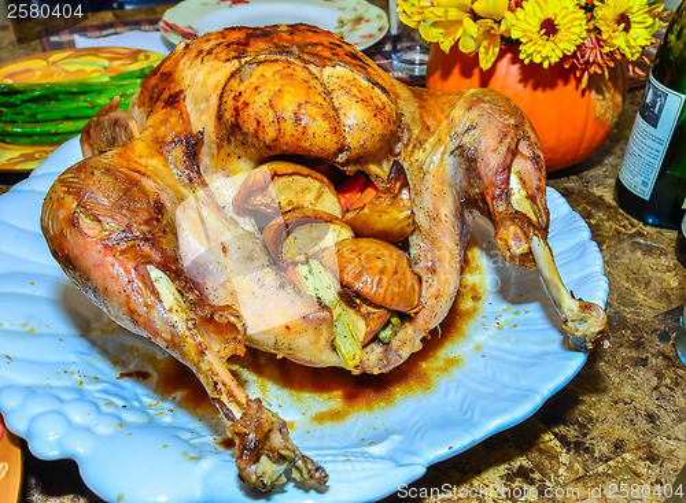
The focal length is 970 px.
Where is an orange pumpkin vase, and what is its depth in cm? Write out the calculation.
Position in the image: (541, 97)
Endpoints: (430, 56), (613, 125)
Span in pixels = √((613 − 430)² + (125 − 56)²) = 196 px
Physical span ≈ 15.9 cm
Depth = focal length × physical span / span in pixels = 970 × 15.9 / 196 = 78.7 cm
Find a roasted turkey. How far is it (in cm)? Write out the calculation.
Position in the image: (227, 214)
Endpoints: (41, 222), (543, 206)
Span in pixels = √((543 − 41)² + (222 − 206)²) = 502 px
Physical span ≈ 31.9 cm
Depth = focal length × physical span / span in pixels = 970 × 31.9 / 502 = 61.6 cm
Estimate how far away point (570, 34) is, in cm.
72.1
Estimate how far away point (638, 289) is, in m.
0.735
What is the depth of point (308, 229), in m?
0.608
